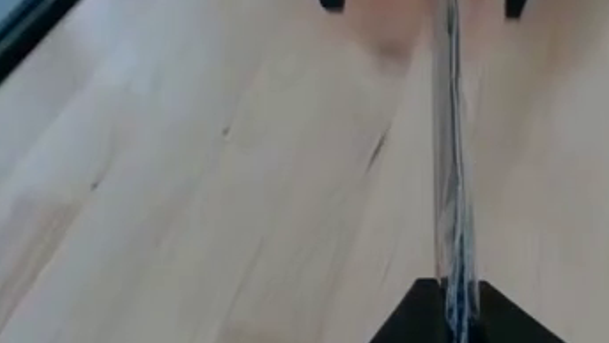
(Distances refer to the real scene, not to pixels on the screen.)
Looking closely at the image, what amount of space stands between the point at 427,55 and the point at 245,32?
124mm

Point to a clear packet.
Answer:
[445,91]

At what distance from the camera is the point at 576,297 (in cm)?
26.9

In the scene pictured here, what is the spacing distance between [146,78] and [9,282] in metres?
0.15

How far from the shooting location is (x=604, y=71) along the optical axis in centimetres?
37.5

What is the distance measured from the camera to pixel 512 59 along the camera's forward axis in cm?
38.5

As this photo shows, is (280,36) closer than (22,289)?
No

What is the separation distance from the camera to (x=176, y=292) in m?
0.28

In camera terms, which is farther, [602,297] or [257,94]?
[257,94]

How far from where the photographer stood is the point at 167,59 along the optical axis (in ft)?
1.28

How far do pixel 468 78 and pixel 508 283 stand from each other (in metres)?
0.15

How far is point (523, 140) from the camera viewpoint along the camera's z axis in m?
0.34

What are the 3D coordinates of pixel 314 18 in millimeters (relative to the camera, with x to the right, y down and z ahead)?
(9, -107, 416)

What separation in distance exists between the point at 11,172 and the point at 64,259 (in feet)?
0.22

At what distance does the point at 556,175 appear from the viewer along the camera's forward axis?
31.9cm

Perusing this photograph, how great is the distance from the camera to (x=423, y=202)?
31.1 cm

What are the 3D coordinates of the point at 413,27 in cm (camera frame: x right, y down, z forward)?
(7.8, -10.2, 40.7)
